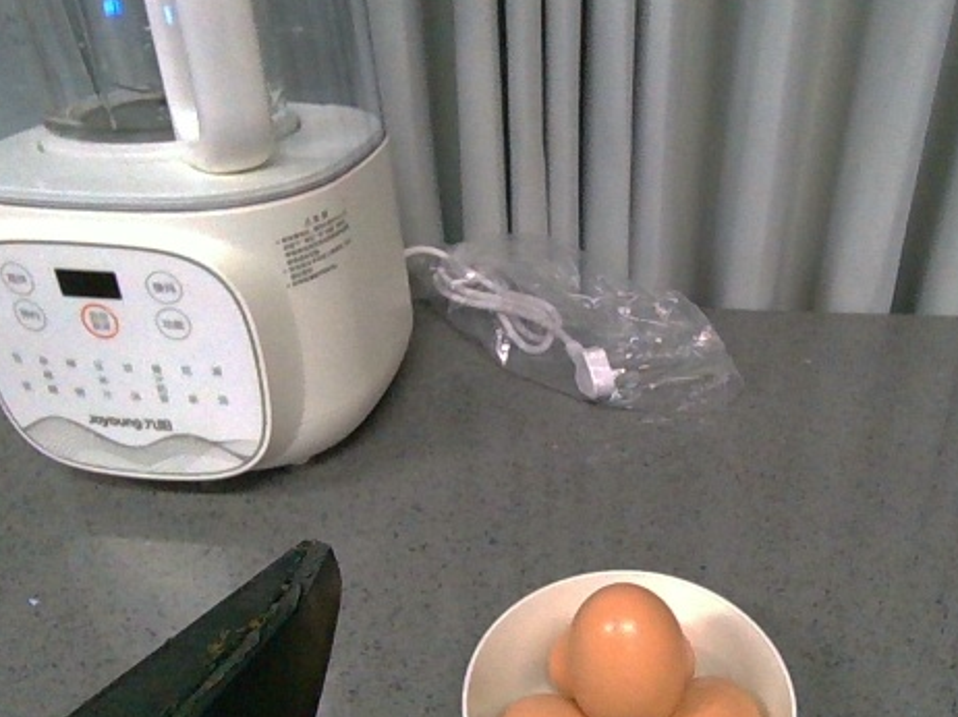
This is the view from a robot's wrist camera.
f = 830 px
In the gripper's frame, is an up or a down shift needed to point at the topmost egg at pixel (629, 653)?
down
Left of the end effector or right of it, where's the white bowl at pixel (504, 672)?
left
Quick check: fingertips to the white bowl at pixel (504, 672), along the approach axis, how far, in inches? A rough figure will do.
6 inches
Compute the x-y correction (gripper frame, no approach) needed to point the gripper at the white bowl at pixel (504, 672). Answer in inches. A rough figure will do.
2 inches left and 7 inches down
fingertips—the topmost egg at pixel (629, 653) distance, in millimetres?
187 millimetres
